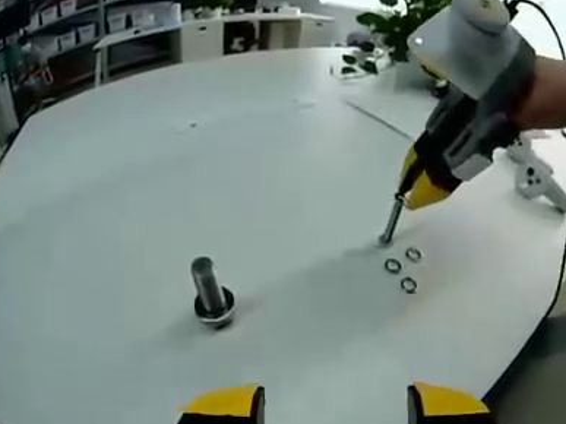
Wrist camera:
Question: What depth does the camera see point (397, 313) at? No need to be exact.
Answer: about 10 in

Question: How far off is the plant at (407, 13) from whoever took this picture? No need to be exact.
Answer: about 29 in

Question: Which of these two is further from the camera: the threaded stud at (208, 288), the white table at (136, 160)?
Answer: the white table

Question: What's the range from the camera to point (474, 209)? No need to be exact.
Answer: about 15 in

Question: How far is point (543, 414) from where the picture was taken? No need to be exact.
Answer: about 12 in

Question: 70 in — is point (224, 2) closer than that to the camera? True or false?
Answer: false

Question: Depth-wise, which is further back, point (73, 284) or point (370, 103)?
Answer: point (370, 103)

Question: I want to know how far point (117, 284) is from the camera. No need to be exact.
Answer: about 11 in

